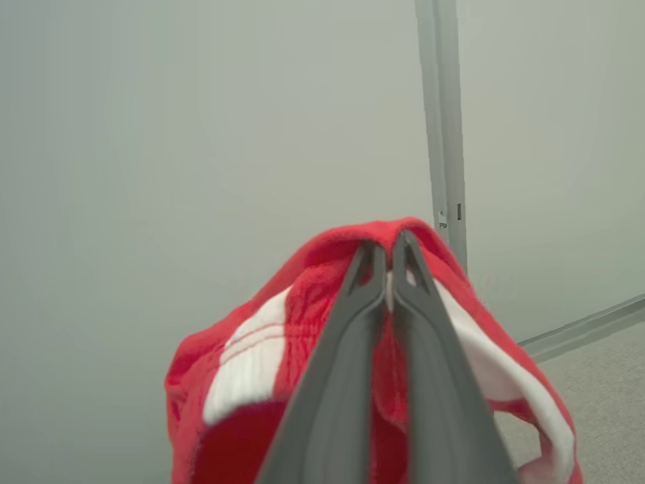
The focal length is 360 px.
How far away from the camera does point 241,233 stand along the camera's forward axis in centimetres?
57.8

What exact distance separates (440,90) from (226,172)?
0.361m

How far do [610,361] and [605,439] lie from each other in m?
0.132

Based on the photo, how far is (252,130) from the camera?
1.719 ft

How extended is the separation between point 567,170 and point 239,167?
633mm

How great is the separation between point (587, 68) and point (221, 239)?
28.53 inches

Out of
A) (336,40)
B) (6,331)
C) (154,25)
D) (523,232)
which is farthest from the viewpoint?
(523,232)

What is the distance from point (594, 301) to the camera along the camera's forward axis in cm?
81.8

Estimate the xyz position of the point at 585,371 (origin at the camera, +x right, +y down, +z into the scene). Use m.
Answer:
(0.342, 0.172, 0.424)

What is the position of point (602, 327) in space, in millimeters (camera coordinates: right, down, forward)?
(724, 228, 835)

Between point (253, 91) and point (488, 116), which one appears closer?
point (253, 91)

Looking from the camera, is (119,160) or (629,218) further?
(629,218)

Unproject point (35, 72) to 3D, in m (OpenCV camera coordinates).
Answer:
(-0.341, -0.202, 0.451)

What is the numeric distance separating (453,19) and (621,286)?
79.9cm

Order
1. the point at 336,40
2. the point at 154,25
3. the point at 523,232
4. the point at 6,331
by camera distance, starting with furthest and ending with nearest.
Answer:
1. the point at 523,232
2. the point at 6,331
3. the point at 336,40
4. the point at 154,25

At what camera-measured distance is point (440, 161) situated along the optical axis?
23.73 inches

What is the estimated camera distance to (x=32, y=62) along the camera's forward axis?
1.464 feet

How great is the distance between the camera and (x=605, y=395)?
0.382 meters

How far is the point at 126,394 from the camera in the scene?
0.636m

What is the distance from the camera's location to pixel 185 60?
475mm

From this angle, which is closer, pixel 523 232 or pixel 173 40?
pixel 173 40

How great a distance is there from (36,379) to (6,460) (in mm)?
171

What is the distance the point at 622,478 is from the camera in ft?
0.990
